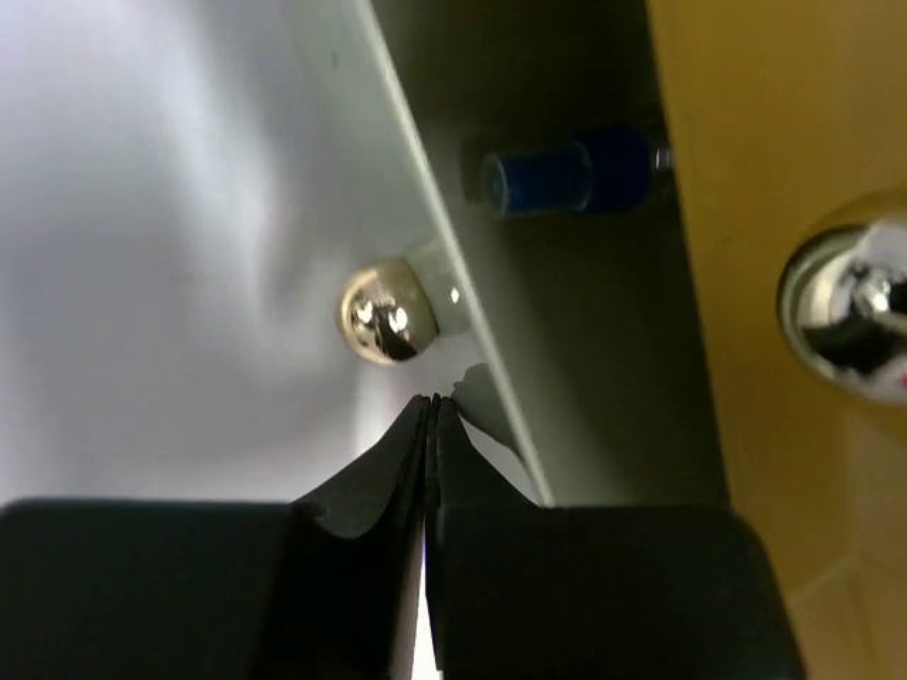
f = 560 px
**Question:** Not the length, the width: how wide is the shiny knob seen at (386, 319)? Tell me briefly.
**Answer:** The estimated width of the shiny knob seen at (386, 319) is 1.1 inches.

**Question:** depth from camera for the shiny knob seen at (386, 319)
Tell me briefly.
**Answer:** The shiny knob seen at (386, 319) lies at roughly 6.2 inches from the camera.

